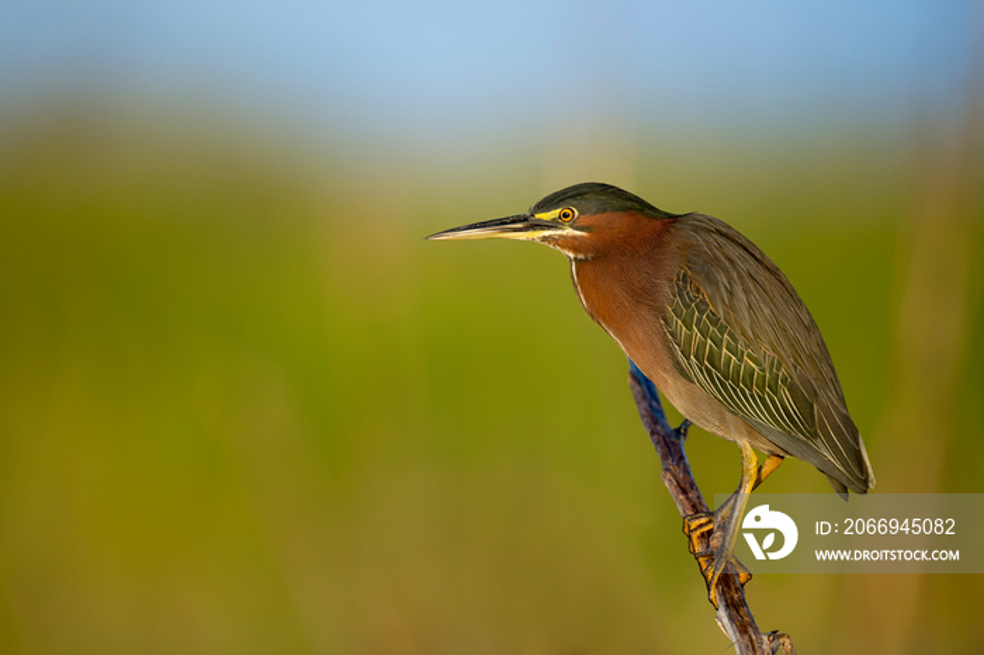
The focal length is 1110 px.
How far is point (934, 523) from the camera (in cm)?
71.4
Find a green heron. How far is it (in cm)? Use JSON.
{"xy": [703, 335], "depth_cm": 59.5}
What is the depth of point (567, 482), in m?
0.81
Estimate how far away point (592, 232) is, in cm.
60.8
